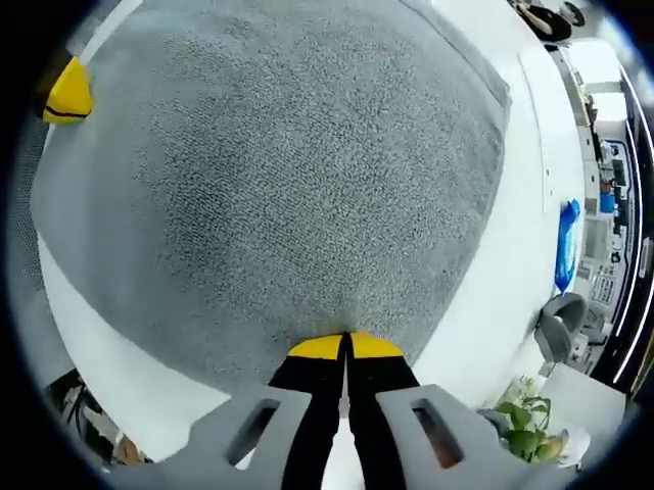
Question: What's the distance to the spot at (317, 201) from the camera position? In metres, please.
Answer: 0.096m.

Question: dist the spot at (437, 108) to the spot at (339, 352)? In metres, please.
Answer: 0.150m.

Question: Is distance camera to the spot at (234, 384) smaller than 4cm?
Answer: No.

